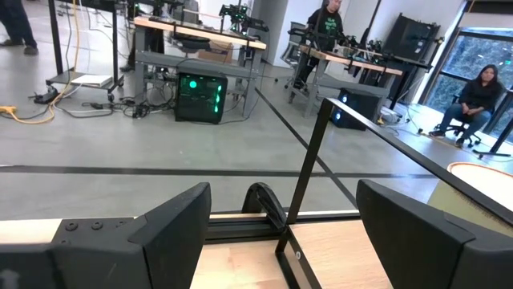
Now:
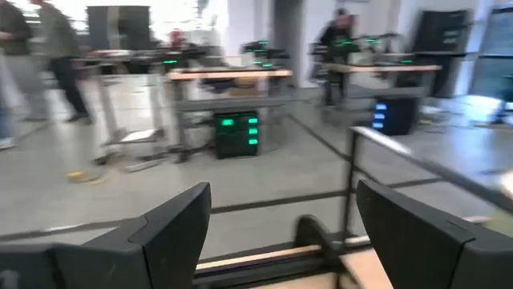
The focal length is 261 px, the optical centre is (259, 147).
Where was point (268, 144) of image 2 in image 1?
[231, 114]
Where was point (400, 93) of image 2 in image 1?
[364, 90]
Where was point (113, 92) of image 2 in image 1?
[67, 25]
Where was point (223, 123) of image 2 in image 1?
[188, 84]
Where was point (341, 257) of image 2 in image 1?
[287, 226]
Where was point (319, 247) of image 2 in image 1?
[266, 215]
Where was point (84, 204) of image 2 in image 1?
[14, 143]
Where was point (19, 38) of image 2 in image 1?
out of view
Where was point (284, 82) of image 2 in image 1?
[257, 55]
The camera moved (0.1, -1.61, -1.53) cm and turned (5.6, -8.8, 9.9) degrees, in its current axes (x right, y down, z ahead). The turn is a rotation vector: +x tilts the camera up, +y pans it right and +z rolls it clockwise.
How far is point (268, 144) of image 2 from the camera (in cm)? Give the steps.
Same point in image 1: (231, 114)
Lens distortion: small
Without the rotation = (231, 114) rotated by (-5.6, 8.8, -9.9) degrees = (268, 142)
Shift in y = 142 - 144 = -2 px, too small to triangulate
Estimated depth: about 300.2 cm
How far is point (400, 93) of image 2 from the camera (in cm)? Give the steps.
Same point in image 1: (364, 90)
Lens distortion: small
Without the rotation = (364, 90) rotated by (-5.6, 8.8, -9.9) degrees = (401, 91)
Shift in y = 91 - 93 = -2 px, too small to triangulate
Estimated depth: about 305.3 cm
